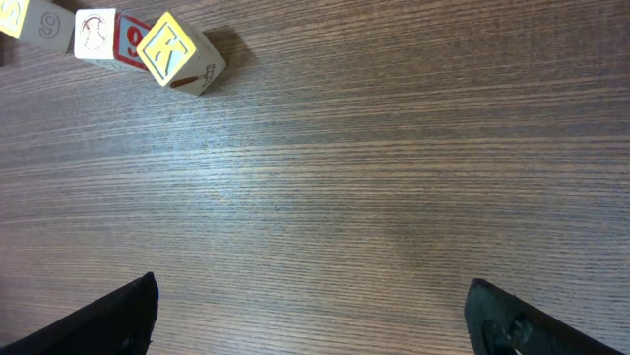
<question>Right or left: which way to slide the gripper toward the circle at (x=93, y=25)? Tell me briefly.</question>
<answer>I'm going with left.</answer>
<question>How far forward along the tool axis does the red-and-white cube at (x=110, y=33) sit relative to the gripper's fingertips? Tell me briefly.</question>
<answer>Estimated 12.9 centimetres.</answer>
<question>From the wrist cam's point of view, where is the red-and-white cube at (x=110, y=33) relative to the gripper's aim, horizontally and vertically? Tell me briefly.</question>
<answer>Move the gripper 11.8 centimetres left and 7.1 centimetres up.</answer>
<question>how about the circle at (x=93, y=25), up or down from the tool axis in the gripper cam? Tell me briefly.</question>
<answer>Shift up.</answer>
